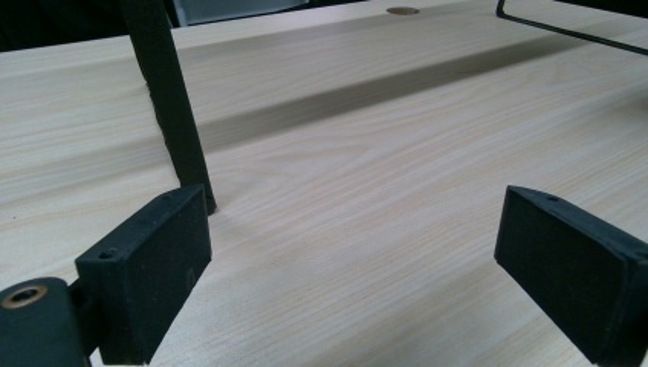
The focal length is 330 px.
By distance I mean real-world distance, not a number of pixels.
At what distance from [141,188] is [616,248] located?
23.8 cm

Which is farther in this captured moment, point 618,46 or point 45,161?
point 618,46

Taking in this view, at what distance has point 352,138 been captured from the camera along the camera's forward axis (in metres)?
0.265

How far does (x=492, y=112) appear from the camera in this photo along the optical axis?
297 millimetres

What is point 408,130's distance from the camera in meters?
0.273

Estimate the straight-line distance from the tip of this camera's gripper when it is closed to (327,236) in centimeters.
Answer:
7.6

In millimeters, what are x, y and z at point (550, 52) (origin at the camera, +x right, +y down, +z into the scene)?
(291, -168, 422)

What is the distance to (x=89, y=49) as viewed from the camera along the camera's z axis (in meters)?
0.449

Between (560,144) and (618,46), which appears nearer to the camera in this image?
(560,144)

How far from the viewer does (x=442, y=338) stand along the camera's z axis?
14.1 cm

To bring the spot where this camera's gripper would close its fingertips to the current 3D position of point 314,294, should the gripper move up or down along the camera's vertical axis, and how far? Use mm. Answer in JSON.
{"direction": "down", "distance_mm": 45}

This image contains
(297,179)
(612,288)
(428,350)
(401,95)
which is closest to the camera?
(612,288)

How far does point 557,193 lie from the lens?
0.694 ft

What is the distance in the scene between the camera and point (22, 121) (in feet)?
0.959

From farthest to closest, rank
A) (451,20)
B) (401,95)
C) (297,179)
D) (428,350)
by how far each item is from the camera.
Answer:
(451,20), (401,95), (297,179), (428,350)

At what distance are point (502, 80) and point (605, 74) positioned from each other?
0.413ft

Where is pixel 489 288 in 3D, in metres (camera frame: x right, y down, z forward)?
(0.080, 0.050, 0.159)

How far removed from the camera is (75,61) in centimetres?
40.8

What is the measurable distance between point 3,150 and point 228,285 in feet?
0.768

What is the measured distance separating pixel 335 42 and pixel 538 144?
0.989 ft

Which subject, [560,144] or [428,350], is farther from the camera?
[560,144]

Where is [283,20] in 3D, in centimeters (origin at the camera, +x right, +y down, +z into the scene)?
(-6.8, -27.1, 54.8)

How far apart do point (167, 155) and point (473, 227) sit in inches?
8.59

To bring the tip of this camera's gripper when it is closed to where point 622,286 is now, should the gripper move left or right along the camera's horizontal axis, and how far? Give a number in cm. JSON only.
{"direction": "right", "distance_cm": 4.7}

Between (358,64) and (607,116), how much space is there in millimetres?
246

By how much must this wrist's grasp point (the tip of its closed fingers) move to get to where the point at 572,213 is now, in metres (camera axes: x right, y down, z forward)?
(0.051, 0.000, -0.034)

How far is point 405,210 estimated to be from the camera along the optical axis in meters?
0.201
